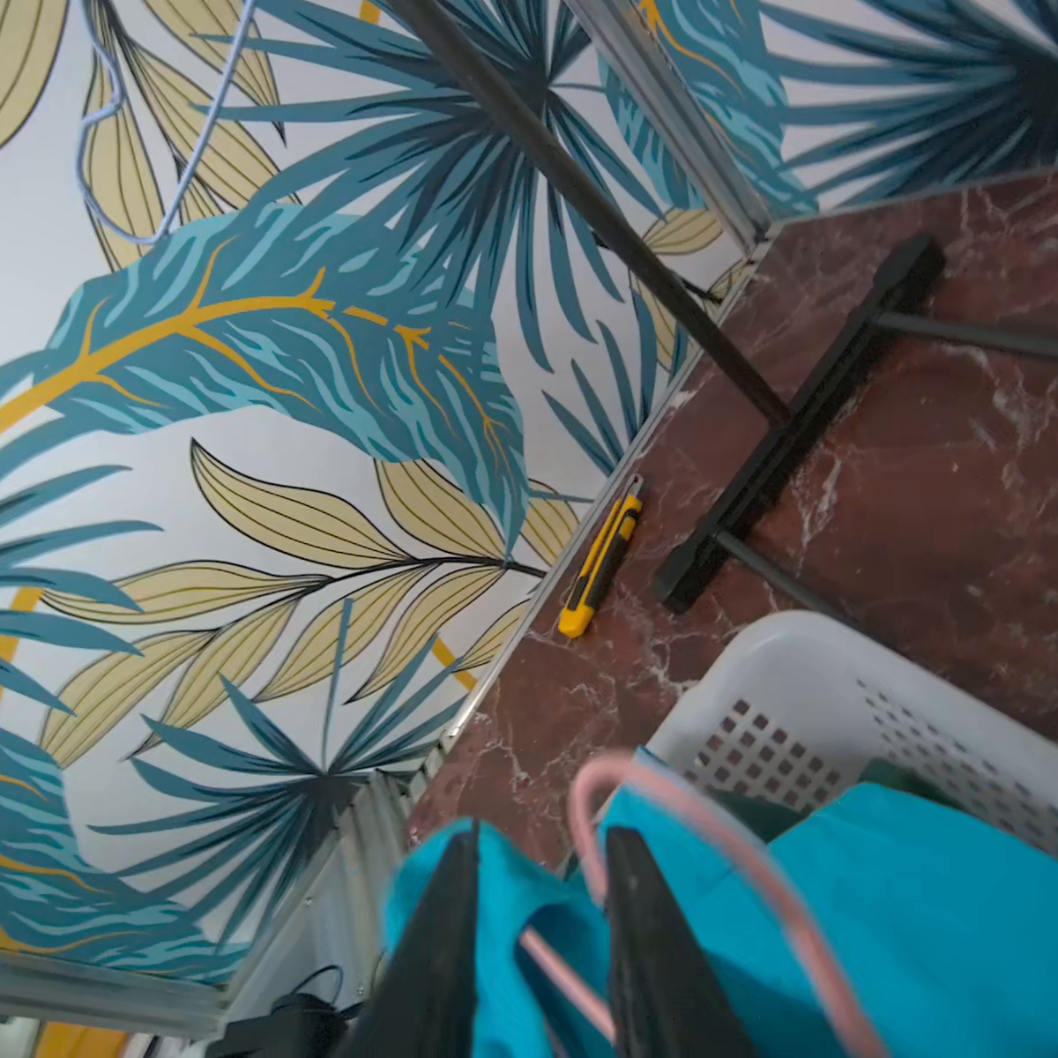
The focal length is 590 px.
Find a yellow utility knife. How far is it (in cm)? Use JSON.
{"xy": [604, 556], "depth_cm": 54.7}
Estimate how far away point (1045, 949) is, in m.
0.16
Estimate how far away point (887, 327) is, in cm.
42.6
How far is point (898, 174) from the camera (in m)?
0.53
